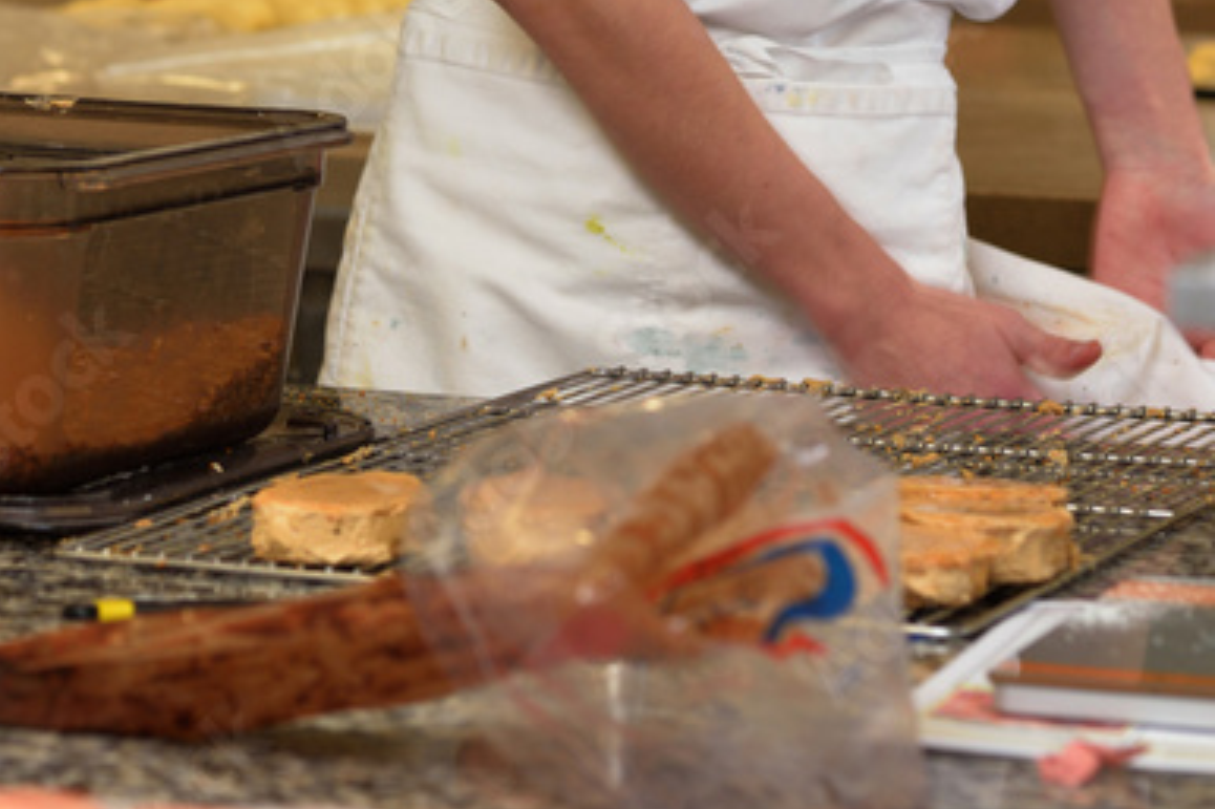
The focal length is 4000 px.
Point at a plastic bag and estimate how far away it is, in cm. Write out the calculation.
Pixel: (719, 602)
Endpoints: (442, 476), (920, 760)
Size in pixels = sqrt((920 - 442)^2 + (760 - 476)^2) = 556 px
Real size: about 22.0 cm
Distance from the camera = focal length * real size / size in pixels = 4000 * 22.0 / 556 = 158.3 cm
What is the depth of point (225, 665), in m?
1.60
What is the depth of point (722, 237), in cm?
233.2
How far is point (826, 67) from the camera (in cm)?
236.0
